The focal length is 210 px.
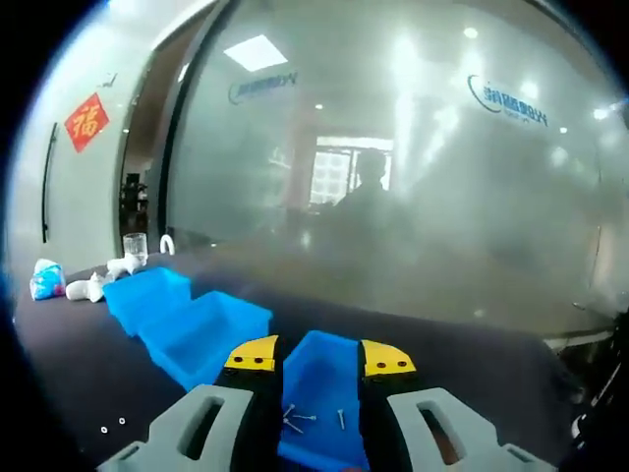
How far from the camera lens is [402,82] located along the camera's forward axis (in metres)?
0.33

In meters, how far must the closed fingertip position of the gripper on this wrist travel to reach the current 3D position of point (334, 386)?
0.14

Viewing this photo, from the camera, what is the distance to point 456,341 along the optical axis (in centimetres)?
29.9

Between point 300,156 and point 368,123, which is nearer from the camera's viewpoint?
point 368,123

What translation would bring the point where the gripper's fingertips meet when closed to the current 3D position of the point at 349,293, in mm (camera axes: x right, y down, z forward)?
(43, 56, 323)

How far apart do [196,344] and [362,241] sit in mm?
356

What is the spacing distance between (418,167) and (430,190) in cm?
5.1

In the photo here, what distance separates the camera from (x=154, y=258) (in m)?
0.51

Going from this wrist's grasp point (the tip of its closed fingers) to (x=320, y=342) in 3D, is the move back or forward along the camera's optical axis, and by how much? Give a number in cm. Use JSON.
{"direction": "forward", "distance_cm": 10.5}

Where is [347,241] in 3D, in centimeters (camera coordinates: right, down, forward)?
(4.7, -0.4, 43.2)

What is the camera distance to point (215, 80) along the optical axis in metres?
0.48

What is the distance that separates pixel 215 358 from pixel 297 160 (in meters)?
0.41

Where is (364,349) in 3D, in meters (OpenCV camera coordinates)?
(0.019, 0.052, 0.092)

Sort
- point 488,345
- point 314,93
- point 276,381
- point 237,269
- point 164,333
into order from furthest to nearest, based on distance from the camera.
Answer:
point 237,269
point 314,93
point 488,345
point 164,333
point 276,381

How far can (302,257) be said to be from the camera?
1.551 ft

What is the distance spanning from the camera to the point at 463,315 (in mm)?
370

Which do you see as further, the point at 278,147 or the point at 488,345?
the point at 278,147

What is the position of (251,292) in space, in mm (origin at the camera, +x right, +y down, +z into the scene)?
(-163, 110, 434)

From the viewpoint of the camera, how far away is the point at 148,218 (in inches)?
23.84

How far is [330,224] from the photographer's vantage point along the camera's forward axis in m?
0.44

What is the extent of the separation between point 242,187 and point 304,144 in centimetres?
19.7

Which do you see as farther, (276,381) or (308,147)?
(308,147)

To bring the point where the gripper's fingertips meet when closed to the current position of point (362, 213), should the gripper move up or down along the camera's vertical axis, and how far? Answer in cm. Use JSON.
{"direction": "up", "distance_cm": 11.4}

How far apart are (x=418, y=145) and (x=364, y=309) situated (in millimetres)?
362

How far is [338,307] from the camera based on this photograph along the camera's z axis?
1.402 feet

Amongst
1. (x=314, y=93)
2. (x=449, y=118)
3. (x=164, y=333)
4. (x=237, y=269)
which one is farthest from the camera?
(x=237, y=269)

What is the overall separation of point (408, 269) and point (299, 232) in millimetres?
249
